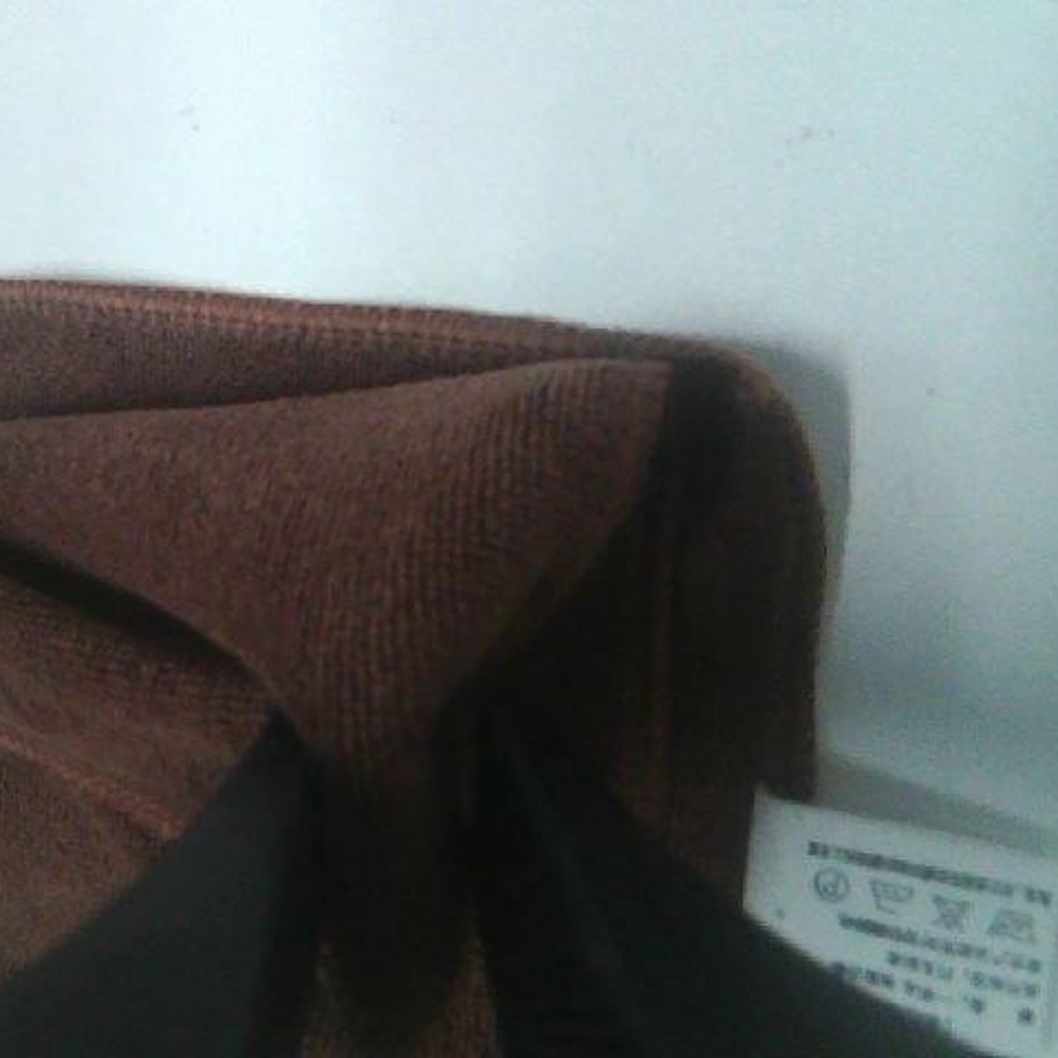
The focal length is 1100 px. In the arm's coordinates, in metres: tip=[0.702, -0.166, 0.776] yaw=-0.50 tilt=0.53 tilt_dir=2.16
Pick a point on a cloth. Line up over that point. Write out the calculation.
Cloth: pixel (135, 532)
Going straight down, the gripper lands at: (518, 685)
Offset right in the image ≈ -0.035 m
Offset up in the image ≈ 0.024 m
Image right, in the arm's axes = (cos(yaw), sin(yaw)) = (cos(-0.50), sin(-0.50)) = (0.878, -0.479)
Image up, in the arm's axes = (-sin(yaw), cos(yaw)) = (0.479, 0.878)
Move = offset right · image right + offset up · image up = -0.035 · (0.878, -0.479) + 0.024 · (0.479, 0.878) = (-0.019, 0.038) m
Target = tip + move = (0.702, -0.166) + (-0.019, 0.038) = (0.683, -0.128) m
Distance to move = √((-0.019)² + 0.038²) = 0.042 m
Lined up already (within 0.02 m)? 0.042 ≥ 0.02, so no
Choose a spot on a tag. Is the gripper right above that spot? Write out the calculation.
Tag: pixel (904, 884)
Going straight down, the gripper lands at: (518, 685)
Offset right in the image ≈ 0.049 m
Offset up in the image ≈ -0.017 m
Image right, in the arm's axes = (cos(yaw), sin(yaw)) = (cos(-0.50), sin(-0.50)) = (0.878, -0.479)
Image up, in the arm's axes = (-sin(yaw), cos(yaw)) = (0.479, 0.878)
Move = offset right · image right + offset up · image up = 0.049 · (0.878, -0.479) + (-0.017) · (0.479, 0.878) = (0.035, -0.038) m
Target = tip + move = (0.702, -0.166) + (0.035, -0.038) = (0.737, -0.204) m
Distance to move = √(0.035² + (-0.038)²) = 0.052 m
Lined up (within 0.02 m)? 0.052 ≥ 0.02, so no
